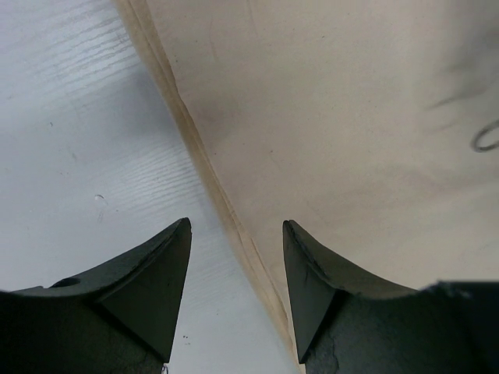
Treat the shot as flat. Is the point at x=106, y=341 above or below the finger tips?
below
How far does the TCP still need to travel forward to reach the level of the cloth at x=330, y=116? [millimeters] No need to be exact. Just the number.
102
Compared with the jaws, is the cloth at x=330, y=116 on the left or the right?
right
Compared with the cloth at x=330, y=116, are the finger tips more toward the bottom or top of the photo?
bottom
